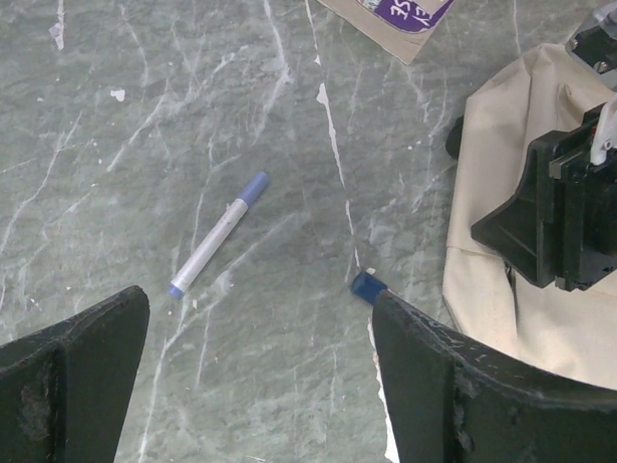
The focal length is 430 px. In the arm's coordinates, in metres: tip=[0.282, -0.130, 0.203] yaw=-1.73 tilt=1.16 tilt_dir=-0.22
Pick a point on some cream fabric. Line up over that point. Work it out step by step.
Cream fabric: at (613, 335)
Where the gripper would land: (233, 331)
Gap right in the picture ~ 0.305 m
Gap up in the picture ~ -0.001 m
Picture right, in the arm's axes = (cos(yaw), sin(yaw)) = (cos(-1.73), sin(-1.73)) = (-0.159, -0.987)
Picture up, in the arm's axes = (-sin(yaw), cos(yaw)) = (0.987, -0.159)
Move = gap right * picture right + gap up * picture up = 0.305 * (-0.159, -0.987) + (-0.001) * (0.987, -0.159) = (-0.049, -0.301) m
Goal = tip + move = (0.282, -0.130) + (-0.049, -0.301) = (0.233, -0.431) m
Length of the move = sqrt((-0.049)**2 + (-0.301)**2) = 0.305 m
Lined up already (within 0.02 m)? 0.305 >= 0.02, so no
